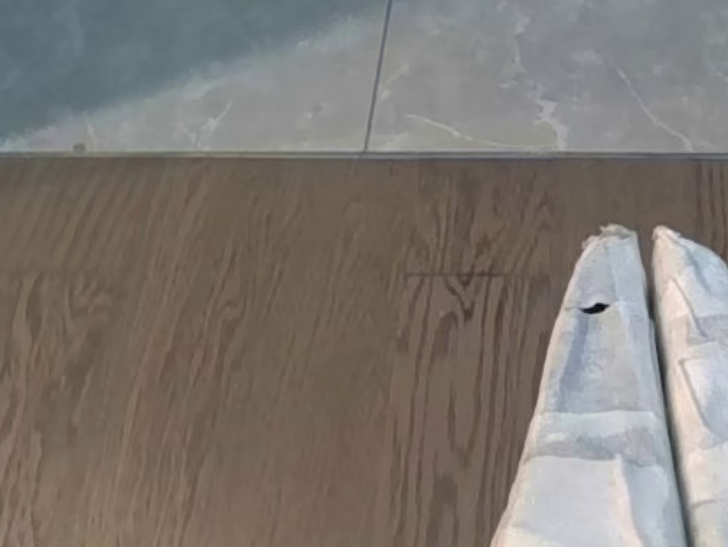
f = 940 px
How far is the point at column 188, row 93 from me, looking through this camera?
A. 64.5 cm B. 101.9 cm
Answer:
B
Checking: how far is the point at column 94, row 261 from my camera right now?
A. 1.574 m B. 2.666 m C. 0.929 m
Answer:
C
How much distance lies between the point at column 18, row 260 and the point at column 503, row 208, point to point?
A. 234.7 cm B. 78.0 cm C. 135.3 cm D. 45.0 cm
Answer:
D
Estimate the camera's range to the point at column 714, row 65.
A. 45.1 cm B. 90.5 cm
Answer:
B
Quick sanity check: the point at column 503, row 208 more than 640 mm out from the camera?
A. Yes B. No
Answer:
A
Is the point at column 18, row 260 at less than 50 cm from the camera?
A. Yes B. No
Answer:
B
